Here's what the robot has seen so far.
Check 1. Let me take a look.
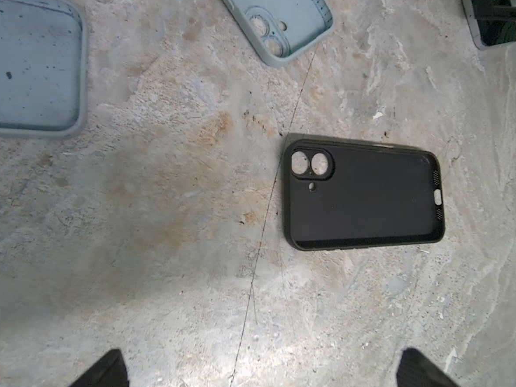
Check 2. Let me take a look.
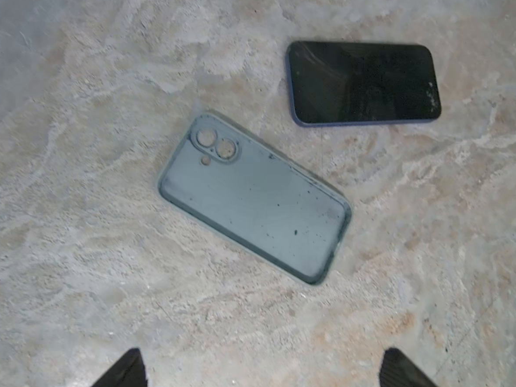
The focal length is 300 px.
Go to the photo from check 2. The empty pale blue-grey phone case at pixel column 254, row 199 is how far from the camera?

The empty pale blue-grey phone case at pixel column 254, row 199 sits about 239 millimetres away.

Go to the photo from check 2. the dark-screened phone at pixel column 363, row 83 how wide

I'd put it at 73 millimetres.

